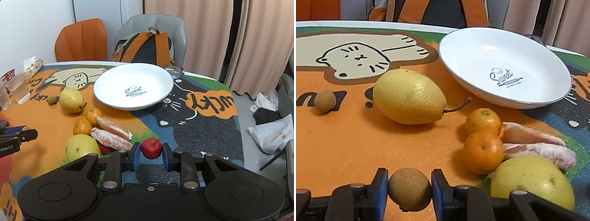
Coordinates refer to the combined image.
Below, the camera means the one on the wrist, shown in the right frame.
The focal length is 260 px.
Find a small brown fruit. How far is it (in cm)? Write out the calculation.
Pixel: (410, 193)
Opposite edges: (410, 167), (410, 211)
Size in the image = 211 - 167 = 44 px
Real size ≈ 2.5 cm
Depth = focal length × real size / size in the image = 260 × 2.5 / 44 = 14.8 cm
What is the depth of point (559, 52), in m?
0.479
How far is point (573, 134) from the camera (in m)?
0.305
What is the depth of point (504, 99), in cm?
28.8
